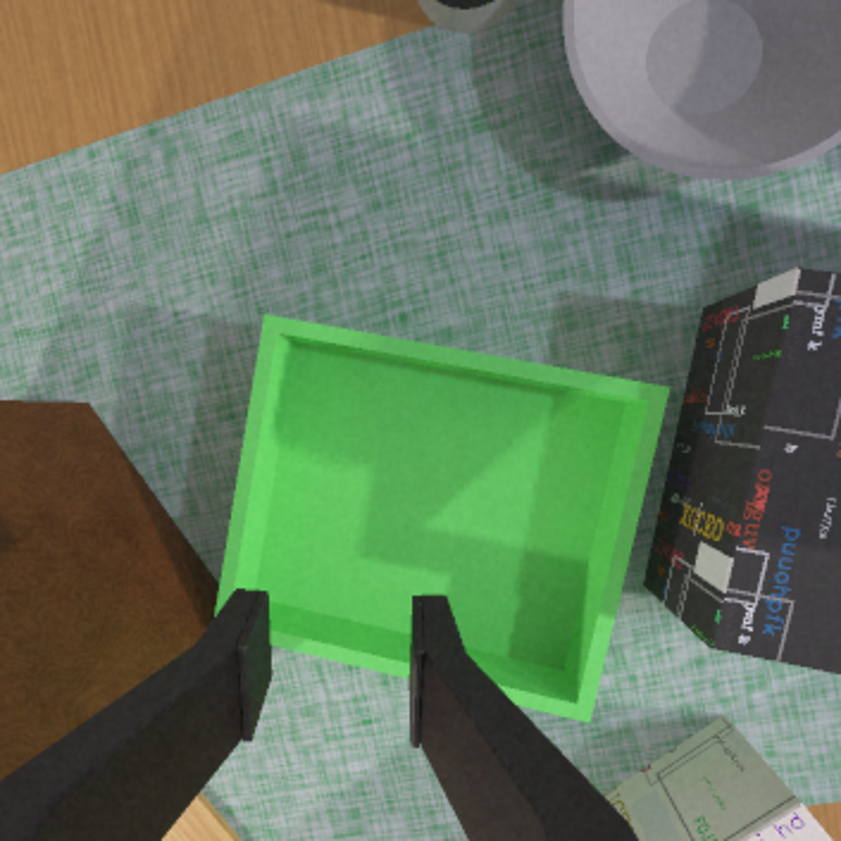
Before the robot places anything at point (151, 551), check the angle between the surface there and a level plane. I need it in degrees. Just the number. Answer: 90
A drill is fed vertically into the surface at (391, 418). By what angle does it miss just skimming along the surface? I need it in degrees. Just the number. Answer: 90
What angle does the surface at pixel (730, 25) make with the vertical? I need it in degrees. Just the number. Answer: 90
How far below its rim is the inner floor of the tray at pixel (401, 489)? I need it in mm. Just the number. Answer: 30
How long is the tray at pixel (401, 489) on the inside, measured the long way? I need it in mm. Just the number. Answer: 147
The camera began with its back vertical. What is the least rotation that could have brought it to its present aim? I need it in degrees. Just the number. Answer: 86
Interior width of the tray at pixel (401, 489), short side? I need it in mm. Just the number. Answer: 122
